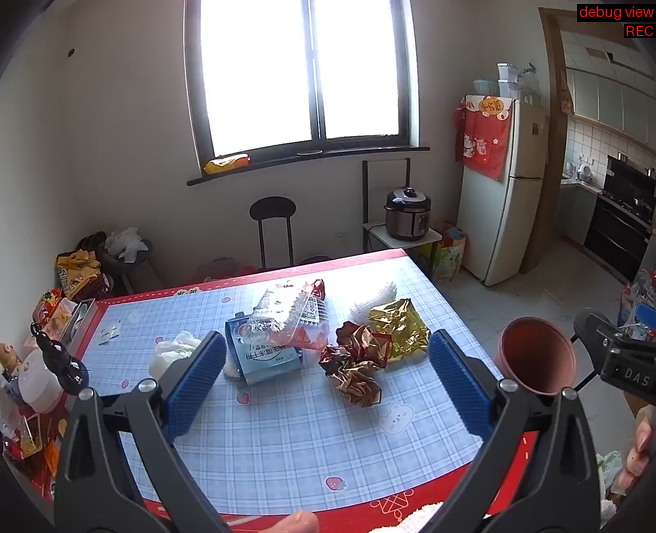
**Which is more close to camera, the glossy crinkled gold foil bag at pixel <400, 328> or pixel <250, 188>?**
glossy crinkled gold foil bag at pixel <400, 328>

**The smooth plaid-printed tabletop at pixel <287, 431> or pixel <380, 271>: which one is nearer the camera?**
smooth plaid-printed tabletop at pixel <287, 431>

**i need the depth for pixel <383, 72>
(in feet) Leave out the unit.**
4.4

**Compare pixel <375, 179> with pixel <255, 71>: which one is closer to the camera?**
pixel <255, 71>

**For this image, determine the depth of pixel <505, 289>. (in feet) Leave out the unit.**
5.3

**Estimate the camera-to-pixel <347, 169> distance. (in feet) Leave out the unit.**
4.9

